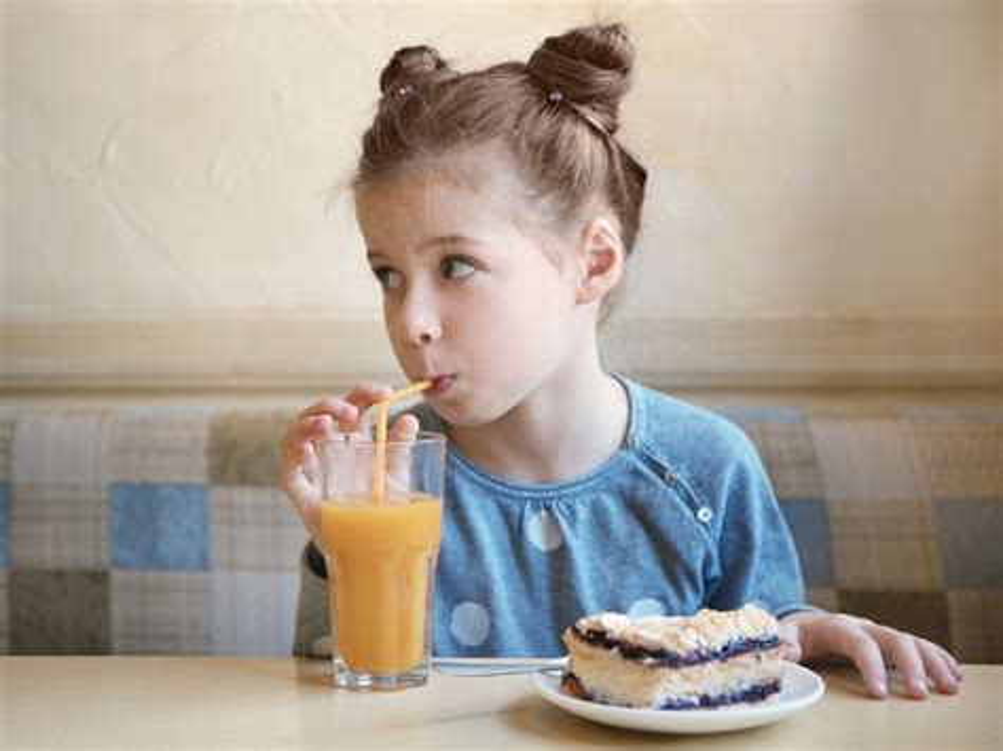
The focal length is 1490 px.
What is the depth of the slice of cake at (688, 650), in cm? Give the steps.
Opposite edges: (566, 665), (785, 653)
Physical span ~ 14.9 cm
Apparent span = sqrt((785 - 566)**2 + (665 - 653)**2) = 219 px
Distance = focal length * physical span / apparent span = 1490 * 14.9 / 219 = 101.4 cm
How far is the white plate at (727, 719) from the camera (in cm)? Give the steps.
Opposite edges: (541, 697), (824, 686)
Physical span ~ 18.7 cm
Apparent span = sqrt((824 - 541)**2 + (697 - 686)**2) = 283 px
Distance = focal length * physical span / apparent span = 1490 * 18.7 / 283 = 98.5 cm
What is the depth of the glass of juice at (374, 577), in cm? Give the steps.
Opposite edges: (390, 439), (380, 689)
Physical span ~ 19.1 cm
Apparent span = sqrt((390 - 380)**2 + (689 - 439)**2) = 250 px
Distance = focal length * physical span / apparent span = 1490 * 19.1 / 250 = 113.8 cm
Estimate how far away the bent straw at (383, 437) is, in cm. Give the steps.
Opposite edges: (425, 380), (374, 498)
Physical span ~ 9.7 cm
Apparent span = sqrt((425 - 374)**2 + (498 - 380)**2) = 129 px
Distance = focal length * physical span / apparent span = 1490 * 9.7 / 129 = 112.0 cm
